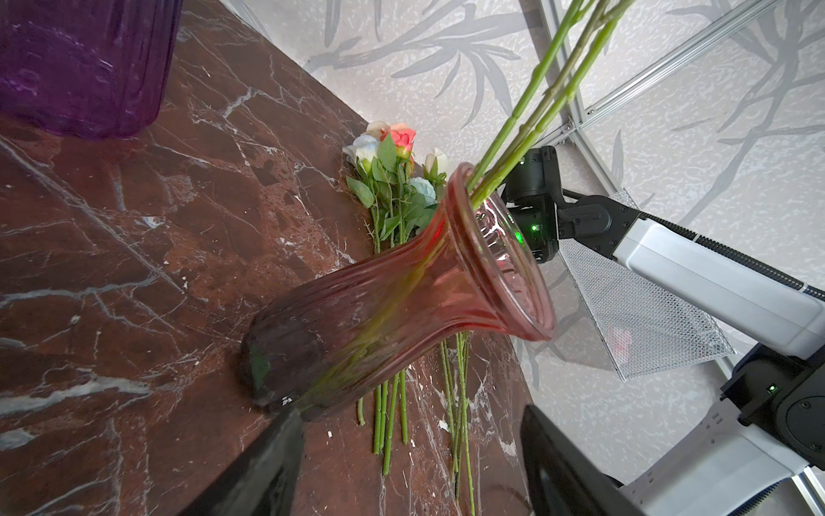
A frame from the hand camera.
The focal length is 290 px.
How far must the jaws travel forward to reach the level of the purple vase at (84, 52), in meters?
0.143 meters.
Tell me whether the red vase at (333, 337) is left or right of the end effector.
It's left for the red vase at (333, 337).
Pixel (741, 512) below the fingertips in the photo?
Yes.
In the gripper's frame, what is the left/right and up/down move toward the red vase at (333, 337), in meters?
You'd move 0.048 meters left and 0.038 meters down.
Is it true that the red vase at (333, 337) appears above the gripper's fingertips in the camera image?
Yes.
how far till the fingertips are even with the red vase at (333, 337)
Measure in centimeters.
Estimated 8.3 centimeters.
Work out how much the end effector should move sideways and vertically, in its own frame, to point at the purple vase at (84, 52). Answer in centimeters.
Go 18.9 centimeters left and 11.2 centimeters up.
